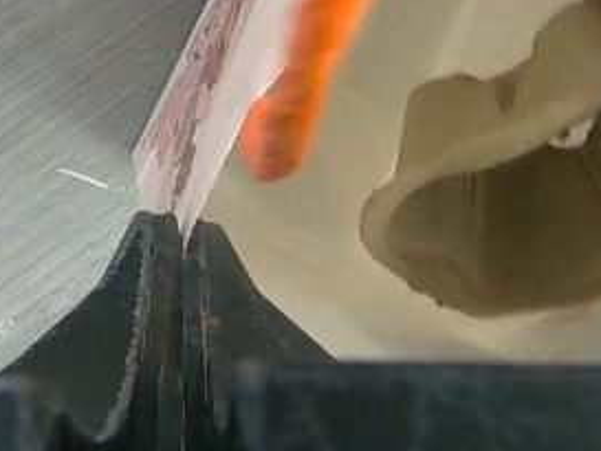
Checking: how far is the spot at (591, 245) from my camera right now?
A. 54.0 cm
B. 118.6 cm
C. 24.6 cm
C
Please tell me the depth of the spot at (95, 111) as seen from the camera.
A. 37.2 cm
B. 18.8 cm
A
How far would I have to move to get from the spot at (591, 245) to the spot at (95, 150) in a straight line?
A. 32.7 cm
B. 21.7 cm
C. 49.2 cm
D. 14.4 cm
B
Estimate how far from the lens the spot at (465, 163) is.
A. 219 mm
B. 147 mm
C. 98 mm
A
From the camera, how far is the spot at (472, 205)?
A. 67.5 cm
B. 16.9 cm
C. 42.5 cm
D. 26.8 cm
D
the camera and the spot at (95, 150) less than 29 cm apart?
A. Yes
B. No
B
